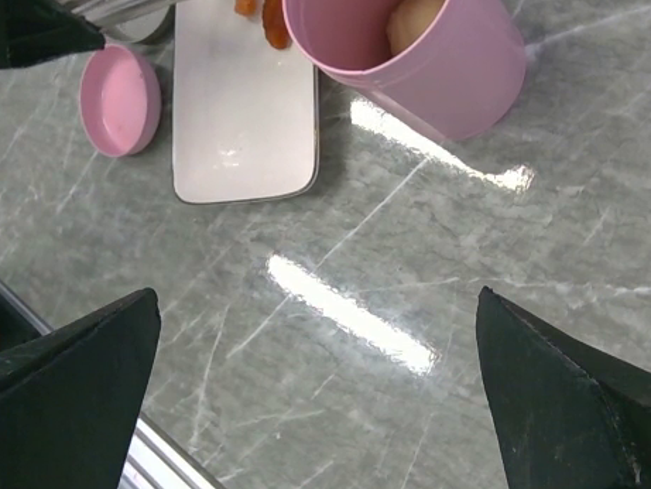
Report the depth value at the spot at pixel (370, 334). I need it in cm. 44.0
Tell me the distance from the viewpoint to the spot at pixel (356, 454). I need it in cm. 44.0
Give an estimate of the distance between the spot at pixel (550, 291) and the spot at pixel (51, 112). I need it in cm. 58.9
